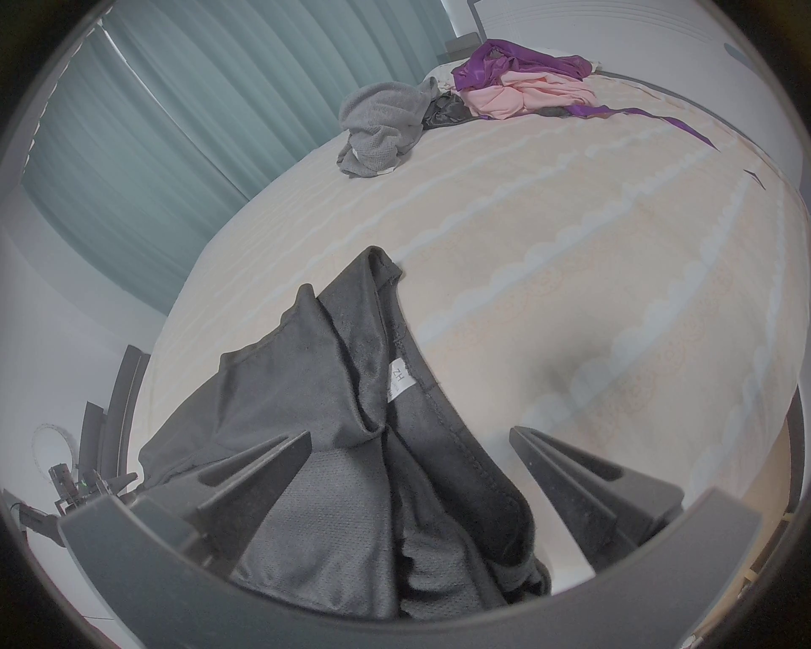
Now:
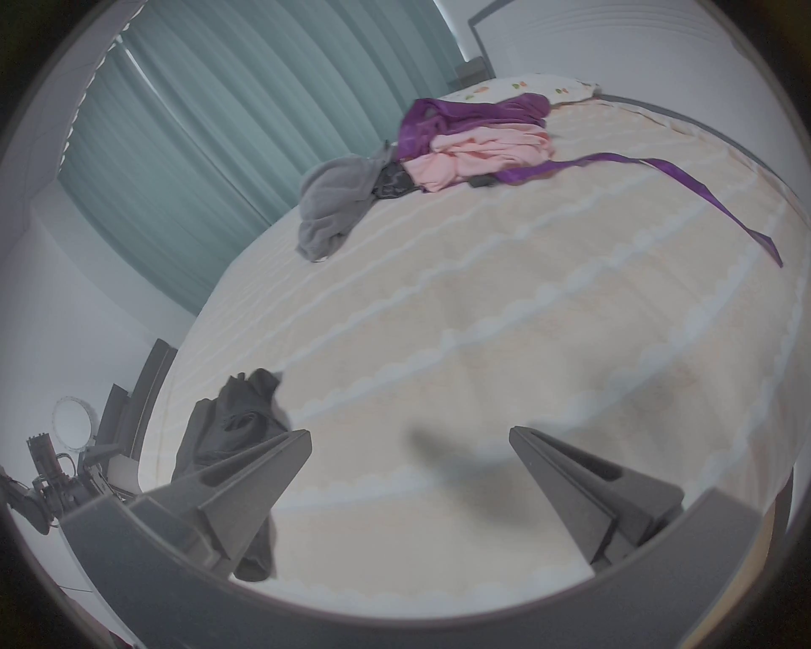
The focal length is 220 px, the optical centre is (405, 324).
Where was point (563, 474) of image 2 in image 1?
on the gripper
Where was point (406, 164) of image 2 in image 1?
[470, 93]
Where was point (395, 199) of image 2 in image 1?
[454, 126]
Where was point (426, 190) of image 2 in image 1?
[491, 118]
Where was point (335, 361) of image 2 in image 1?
[509, 223]
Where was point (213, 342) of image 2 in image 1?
[211, 303]
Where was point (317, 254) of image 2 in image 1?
[383, 162]
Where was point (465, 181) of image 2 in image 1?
[533, 113]
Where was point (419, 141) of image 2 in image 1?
[488, 75]
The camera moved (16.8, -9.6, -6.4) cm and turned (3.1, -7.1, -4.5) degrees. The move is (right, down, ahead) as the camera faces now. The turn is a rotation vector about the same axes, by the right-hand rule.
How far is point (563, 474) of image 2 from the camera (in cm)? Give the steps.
In image 1: it moves with the camera, so can't triangulate
Estimated depth ≈ 5.0 cm
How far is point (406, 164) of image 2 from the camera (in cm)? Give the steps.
In image 1: (470, 93)
Lens distortion: too large to triangulate
Estimated depth ≈ 32.1 cm
